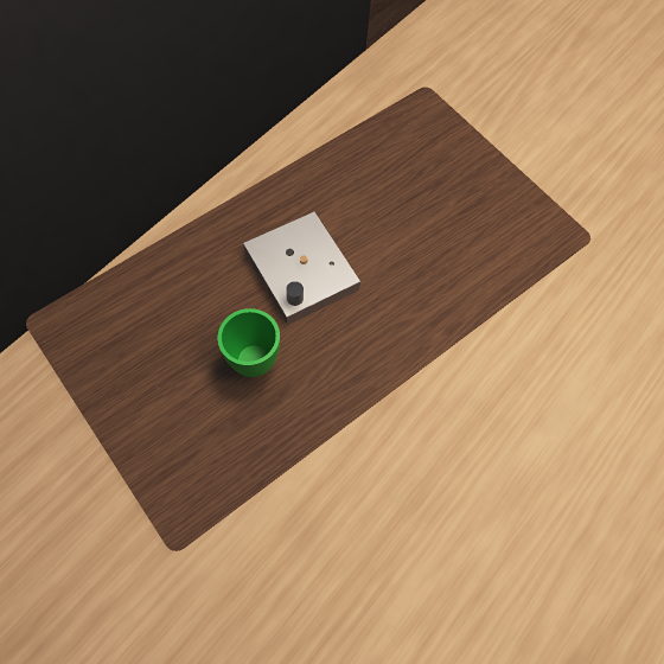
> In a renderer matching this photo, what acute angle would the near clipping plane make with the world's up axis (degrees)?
65
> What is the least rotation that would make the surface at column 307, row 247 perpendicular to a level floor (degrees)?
90
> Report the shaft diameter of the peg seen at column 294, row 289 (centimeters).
2.1
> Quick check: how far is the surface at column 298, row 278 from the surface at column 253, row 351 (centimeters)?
10.6
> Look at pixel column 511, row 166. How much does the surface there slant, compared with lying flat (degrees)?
5
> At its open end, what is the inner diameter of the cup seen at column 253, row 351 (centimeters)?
5.9
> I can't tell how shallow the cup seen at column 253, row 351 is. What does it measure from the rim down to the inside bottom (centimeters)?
6.8
